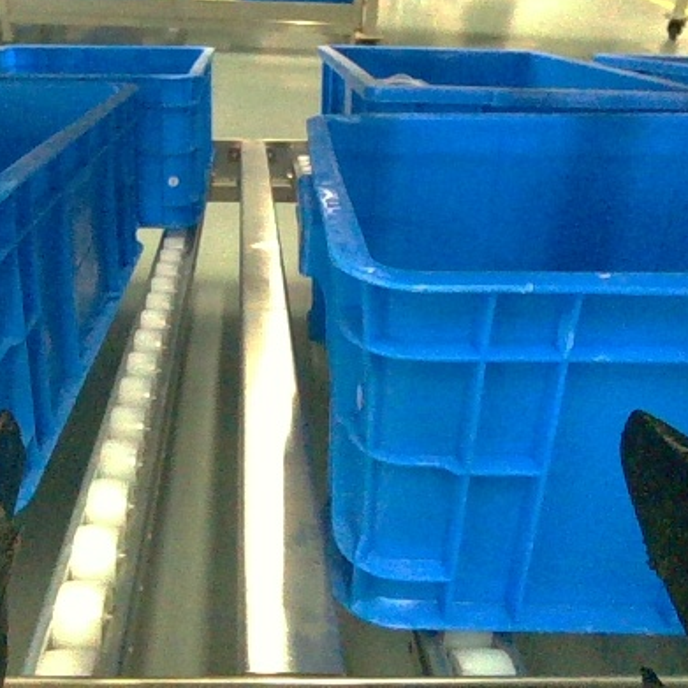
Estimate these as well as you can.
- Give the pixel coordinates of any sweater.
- not visible
- Find any box. Give the pixel, then the depth in cm.
- (x=530, y=373), 25.0 centimetres
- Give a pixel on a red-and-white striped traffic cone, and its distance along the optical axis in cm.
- not in view
